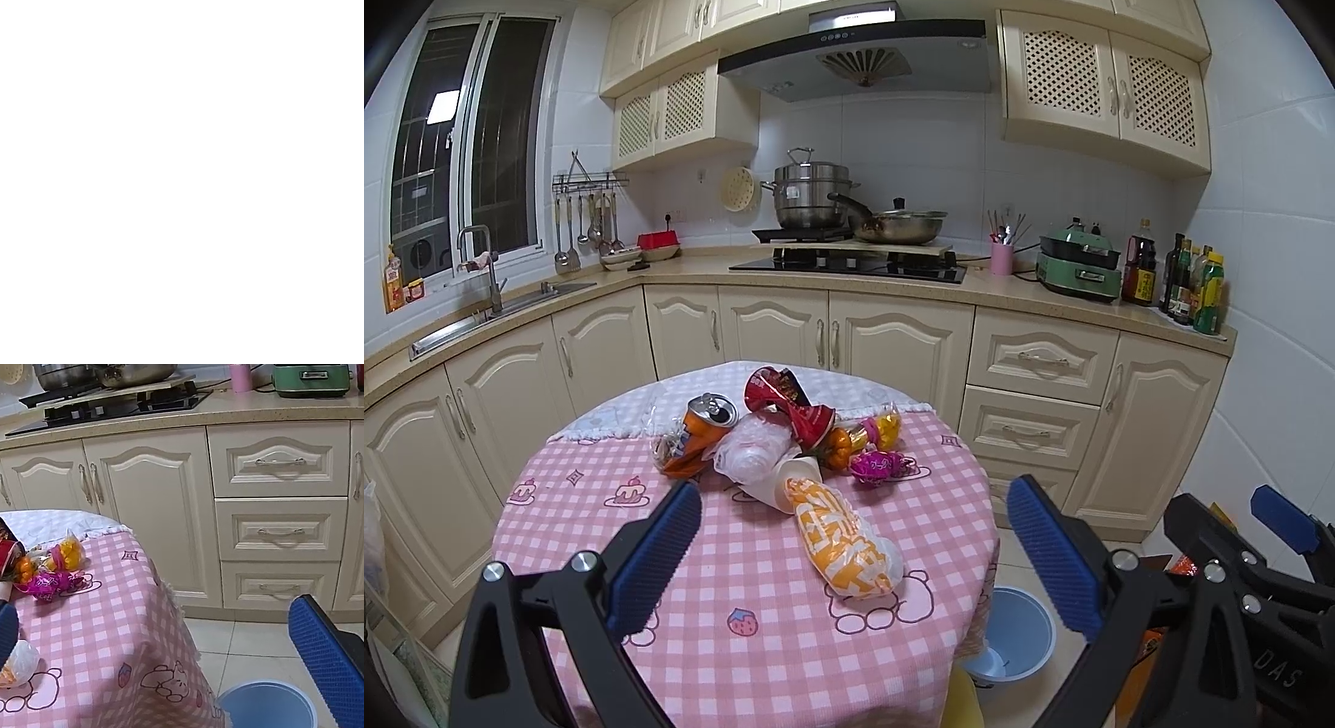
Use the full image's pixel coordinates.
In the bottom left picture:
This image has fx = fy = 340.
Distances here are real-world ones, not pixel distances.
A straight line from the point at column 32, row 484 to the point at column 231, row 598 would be 84.1 cm long.
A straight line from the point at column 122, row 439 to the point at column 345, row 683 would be 98.1 cm long.
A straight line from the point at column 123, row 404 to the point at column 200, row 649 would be 94.2 cm long.
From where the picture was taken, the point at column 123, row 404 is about 115.3 cm away.
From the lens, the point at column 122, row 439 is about 96.5 cm away.
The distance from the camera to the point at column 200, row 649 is 118.4 cm.
